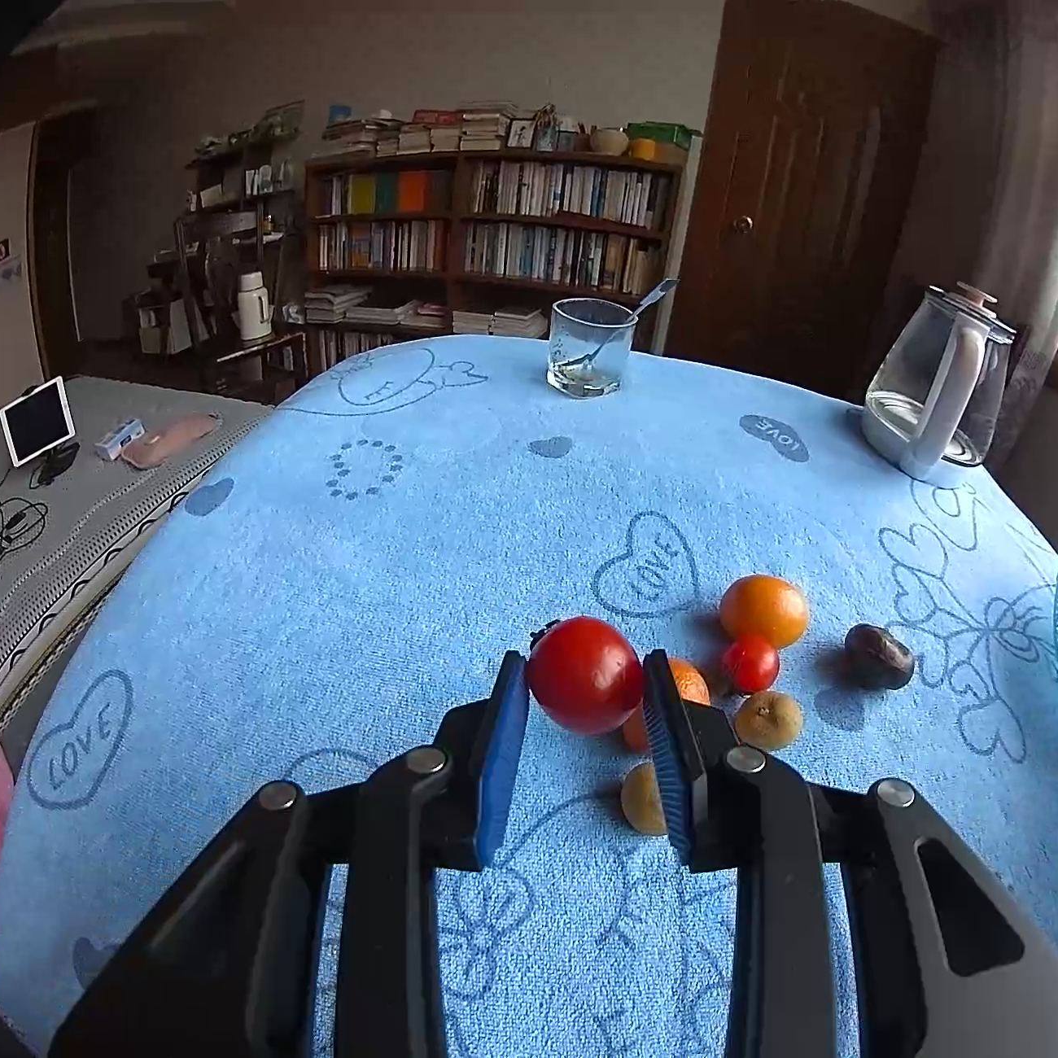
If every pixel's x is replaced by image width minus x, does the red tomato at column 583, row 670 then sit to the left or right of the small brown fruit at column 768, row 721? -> right
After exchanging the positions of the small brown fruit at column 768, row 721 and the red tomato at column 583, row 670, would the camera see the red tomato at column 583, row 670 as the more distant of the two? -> yes
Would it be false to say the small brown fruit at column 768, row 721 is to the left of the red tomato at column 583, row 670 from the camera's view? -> yes
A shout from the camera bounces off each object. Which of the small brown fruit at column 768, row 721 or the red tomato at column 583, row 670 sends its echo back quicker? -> the red tomato
